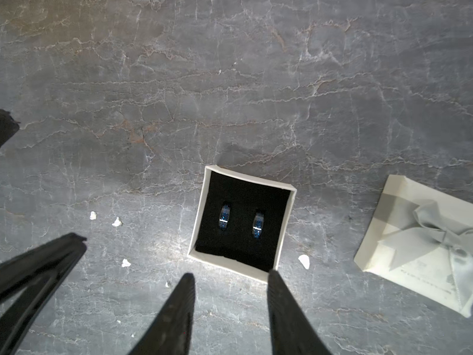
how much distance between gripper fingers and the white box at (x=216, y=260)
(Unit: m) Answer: 0.095 metres, roughly.
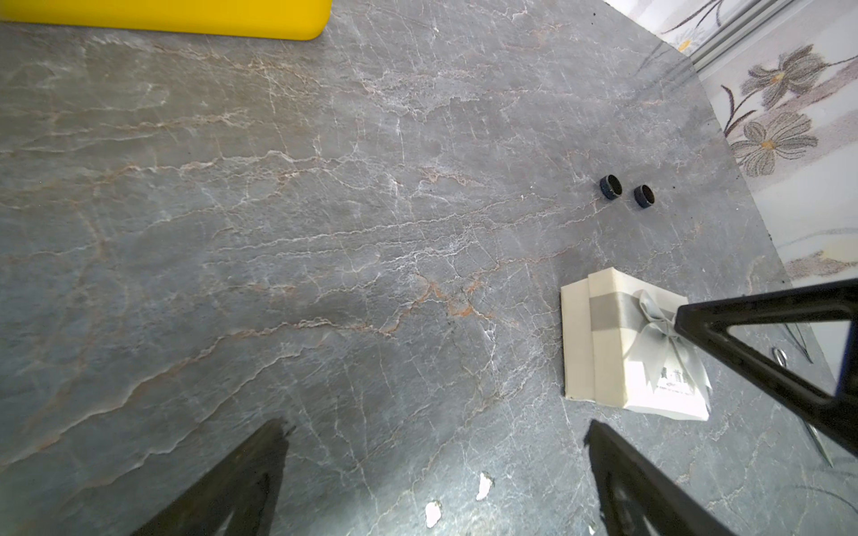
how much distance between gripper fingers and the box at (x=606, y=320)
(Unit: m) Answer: 0.131 metres, roughly.
